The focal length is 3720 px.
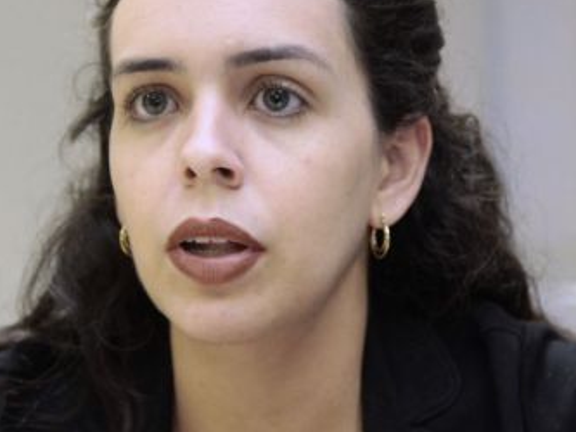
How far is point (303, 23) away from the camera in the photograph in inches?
110

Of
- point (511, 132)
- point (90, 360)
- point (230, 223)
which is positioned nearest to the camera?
point (230, 223)

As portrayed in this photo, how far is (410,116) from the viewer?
3.02 metres

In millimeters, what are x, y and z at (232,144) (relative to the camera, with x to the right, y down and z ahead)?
(-40, -52, 2679)

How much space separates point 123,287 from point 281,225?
1.63 feet

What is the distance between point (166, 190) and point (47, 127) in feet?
20.9

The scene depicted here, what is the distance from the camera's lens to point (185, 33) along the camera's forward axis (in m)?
2.73

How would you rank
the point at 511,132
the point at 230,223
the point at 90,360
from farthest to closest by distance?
the point at 511,132 > the point at 90,360 > the point at 230,223

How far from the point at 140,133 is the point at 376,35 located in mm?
244

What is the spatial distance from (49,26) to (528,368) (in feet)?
19.9

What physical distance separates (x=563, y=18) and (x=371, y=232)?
5516 millimetres

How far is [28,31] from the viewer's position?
9048 mm

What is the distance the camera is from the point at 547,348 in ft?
10.3

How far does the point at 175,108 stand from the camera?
9.08 feet

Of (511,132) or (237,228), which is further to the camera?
(511,132)

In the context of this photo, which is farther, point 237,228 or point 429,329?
point 429,329

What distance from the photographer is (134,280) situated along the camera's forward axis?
3.22m

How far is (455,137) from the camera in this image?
10.6 feet

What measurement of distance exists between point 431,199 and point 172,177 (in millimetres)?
551

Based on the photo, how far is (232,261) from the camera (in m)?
2.72

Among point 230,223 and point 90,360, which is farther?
point 90,360

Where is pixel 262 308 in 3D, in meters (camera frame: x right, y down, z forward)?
(-0.02, 0.07, 2.75)

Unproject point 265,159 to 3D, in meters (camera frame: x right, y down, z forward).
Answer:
(-0.02, -0.04, 2.71)
